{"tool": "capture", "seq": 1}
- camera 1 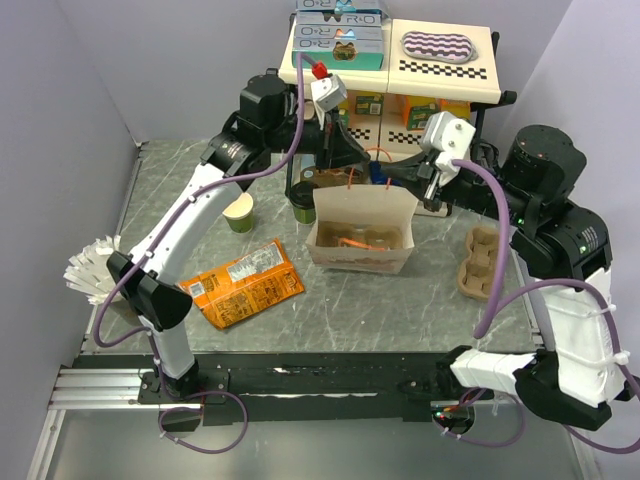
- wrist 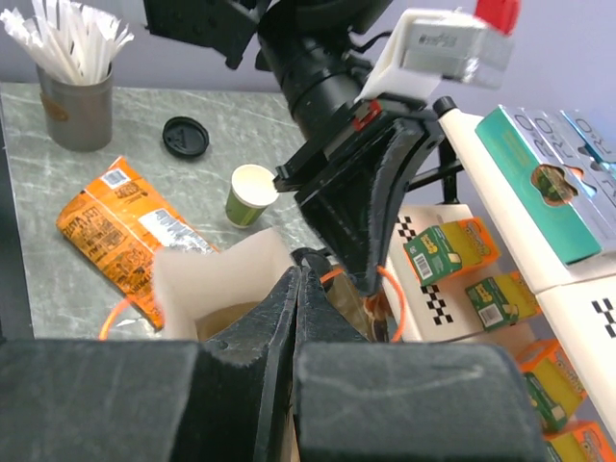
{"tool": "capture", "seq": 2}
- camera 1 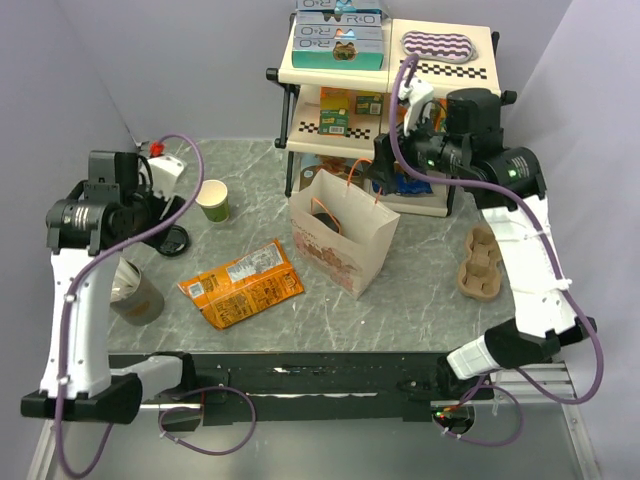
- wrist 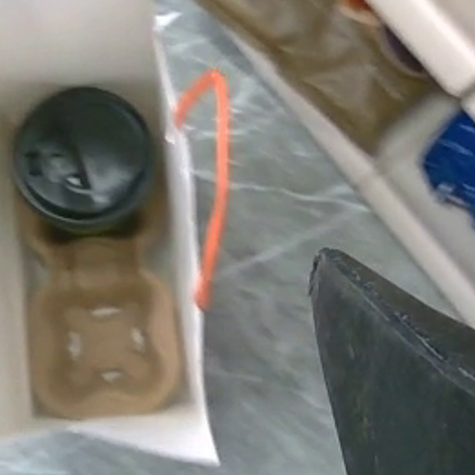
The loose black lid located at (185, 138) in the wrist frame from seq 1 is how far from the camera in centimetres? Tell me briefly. About 78.3 cm from the camera.
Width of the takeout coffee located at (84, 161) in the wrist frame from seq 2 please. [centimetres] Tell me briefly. roughly 8.6 cm
